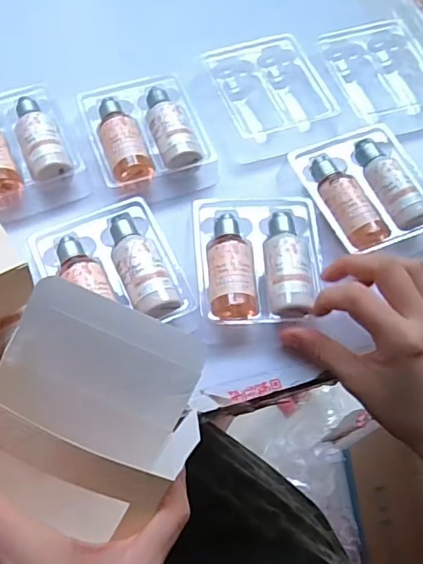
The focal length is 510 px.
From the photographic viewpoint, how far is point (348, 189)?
372 mm

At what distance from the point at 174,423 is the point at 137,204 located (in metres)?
0.17

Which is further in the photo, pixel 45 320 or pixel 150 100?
pixel 150 100

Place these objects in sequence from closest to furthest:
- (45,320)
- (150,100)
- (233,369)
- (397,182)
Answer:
1. (45,320)
2. (233,369)
3. (397,182)
4. (150,100)

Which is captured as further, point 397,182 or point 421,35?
point 421,35

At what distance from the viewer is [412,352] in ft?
0.94

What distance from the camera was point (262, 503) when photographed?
1.532 ft

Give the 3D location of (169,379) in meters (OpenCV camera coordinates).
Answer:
(-0.021, 0.048, 0.249)

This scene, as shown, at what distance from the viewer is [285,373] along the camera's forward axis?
0.34 metres

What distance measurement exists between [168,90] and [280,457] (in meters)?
0.77

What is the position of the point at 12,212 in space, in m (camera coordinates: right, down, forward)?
(-0.146, -0.051, 0.373)

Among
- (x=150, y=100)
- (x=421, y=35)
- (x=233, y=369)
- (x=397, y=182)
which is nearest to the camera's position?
(x=233, y=369)

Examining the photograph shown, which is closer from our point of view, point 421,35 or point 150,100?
point 150,100

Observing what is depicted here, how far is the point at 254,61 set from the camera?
44.4cm

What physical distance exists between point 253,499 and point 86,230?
0.29 metres

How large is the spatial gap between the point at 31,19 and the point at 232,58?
0.850 feet

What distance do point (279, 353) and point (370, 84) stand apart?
0.25 m

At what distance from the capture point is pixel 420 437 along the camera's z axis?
30.6 centimetres

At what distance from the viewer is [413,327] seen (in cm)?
29.1

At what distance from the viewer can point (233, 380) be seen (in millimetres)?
332

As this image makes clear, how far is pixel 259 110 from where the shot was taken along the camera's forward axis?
0.43 meters

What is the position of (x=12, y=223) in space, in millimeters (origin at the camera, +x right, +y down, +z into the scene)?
(-146, -43, 371)

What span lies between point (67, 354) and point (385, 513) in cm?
79.9
